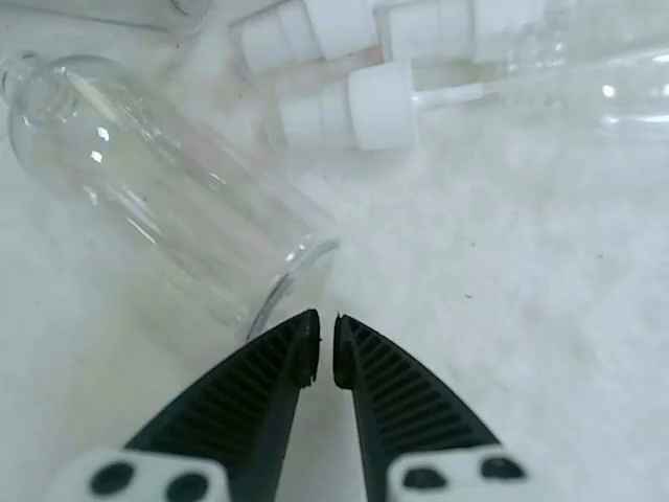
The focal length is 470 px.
the spot at (314, 456) depth value: 139mm
the spot at (593, 310) → the spot at (577, 386) length: 21mm
depth of the spot at (543, 350): 130mm
the spot at (593, 310) depth: 129mm
the spot at (98, 198) depth (from camera): 152mm
the spot at (458, 344) camera range: 134mm
the spot at (412, 147) camera distance: 140mm
distance from camera to the spot at (577, 386): 128mm
